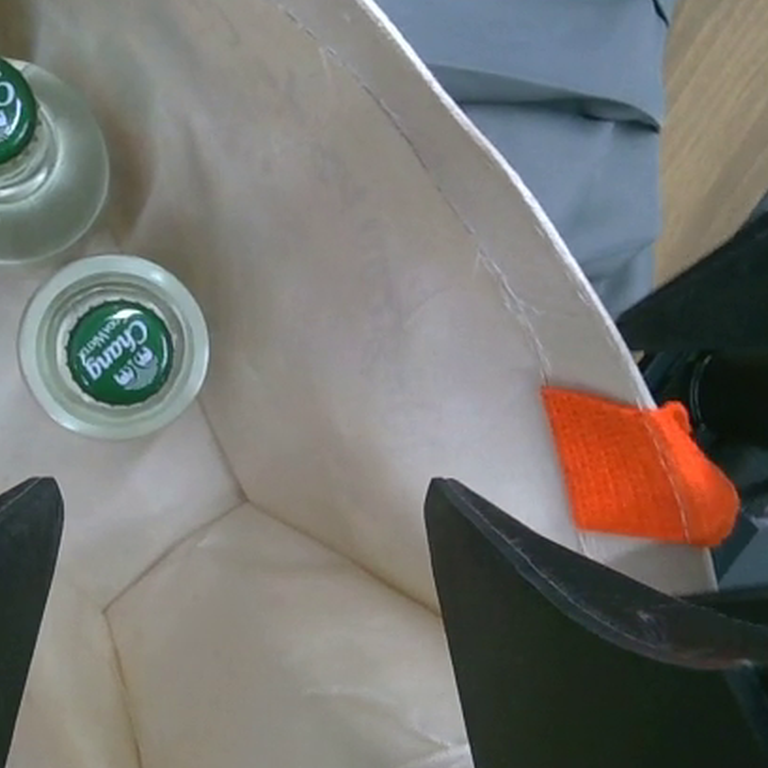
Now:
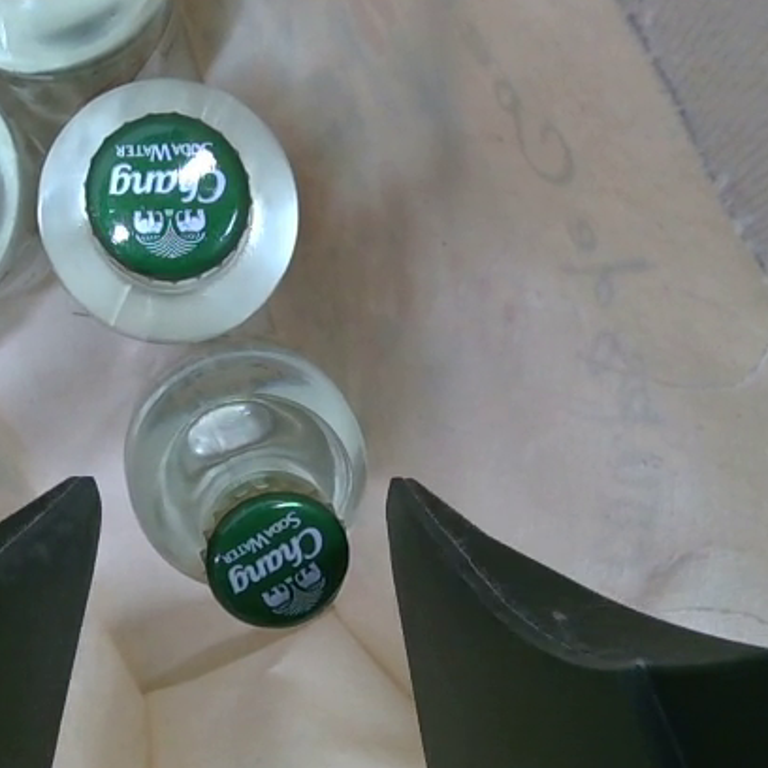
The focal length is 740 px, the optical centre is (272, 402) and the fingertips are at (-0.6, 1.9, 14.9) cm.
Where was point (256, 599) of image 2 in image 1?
[110, 381]
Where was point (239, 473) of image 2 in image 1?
[82, 309]
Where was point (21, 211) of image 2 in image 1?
out of view
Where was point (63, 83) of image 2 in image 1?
out of view
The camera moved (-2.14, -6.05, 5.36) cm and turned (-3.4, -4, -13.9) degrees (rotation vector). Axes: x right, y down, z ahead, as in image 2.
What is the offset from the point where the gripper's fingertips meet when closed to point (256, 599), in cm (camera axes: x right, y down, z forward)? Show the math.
Same point in image 1: (110, 381)
Lens distortion: small
Corrected for the turn = (110, 381) rotated by (3.4, 4, 13.9) degrees = (177, 306)
Parallax in y = 306 - 599 = -293 px
Pixels from centre = 306 - 402 = -96 px
Depth = (focal length * move down - pixels from centre * move ahead) / parallax = (740 * (-6.05) - (-96) * 5.36) / (-293) = (-4477 - (-514.56)) / (-293) = -3962.44 / (-293) = 13.5 cm
Right of the camera = (x - centre x) * depth / focal length = (256 - 272) * 13.5 / 740 = -0.3 cm
Down from the camera = (y - centre y) * depth / focal length = (599 - 402) * 13.5 / 740 = 3.6 cm
From the fingertips = (right, down, depth) - fingertips = (-0.3, 3.6, 13.5) - (-0.6, 1.9, 14.9) = (0.3, 1.7, -1.4) cm
Would the fingertips close on that exact spot? yes
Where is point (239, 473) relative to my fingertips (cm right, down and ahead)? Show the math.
Same point in image 1: (82, 309)
Lens distortion: small
Corrected for the turn = (82, 309) rotated by (3.4, 4, 13.9) degrees = (167, 229)
Parallax in y = 229 - 473 = -244 px
Pixels from centre = 229 - 402 = -173 px
Depth = (focal length * move down - pixels from centre * move ahead) / parallax = (740 * (-6.05) - (-173) * 5.36) / (-244) = (-4477 - (-927.28)) / (-244) = -3549.72 / (-244) = 14.5 cm
Right of the camera = (x - centre x) * depth / focal length = (239 - 272) * 14.5 / 740 = -0.6 cm
Down from the camera = (y - centre y) * depth / focal length = (473 - 402) * 14.5 / 740 = 1.4 cm
From the fingertips = (right, down, depth) - fingertips = (-0.6, 1.4, 14.5) - (-0.6, 1.9, 14.9) = (0.0, -0.5, -0.4) cm
Would the fingertips close on that exact spot? yes
